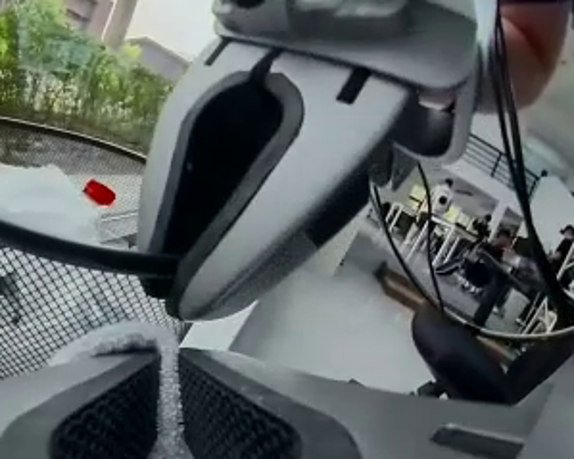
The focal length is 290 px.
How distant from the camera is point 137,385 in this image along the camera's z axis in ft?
0.260

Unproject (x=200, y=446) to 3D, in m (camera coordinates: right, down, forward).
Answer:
(-0.026, 0.084, 0.095)

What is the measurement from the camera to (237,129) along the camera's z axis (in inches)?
4.70

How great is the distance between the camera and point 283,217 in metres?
0.085

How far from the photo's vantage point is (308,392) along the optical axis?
3.33 inches

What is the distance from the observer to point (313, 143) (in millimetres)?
89

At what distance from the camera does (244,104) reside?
0.372 ft

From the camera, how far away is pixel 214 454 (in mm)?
91

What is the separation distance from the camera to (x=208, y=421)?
0.302 feet

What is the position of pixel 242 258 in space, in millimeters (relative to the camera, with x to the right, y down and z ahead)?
(-12, 8, 84)

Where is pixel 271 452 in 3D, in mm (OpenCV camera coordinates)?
(1, 63, 75)

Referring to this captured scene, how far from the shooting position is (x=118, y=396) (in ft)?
0.224
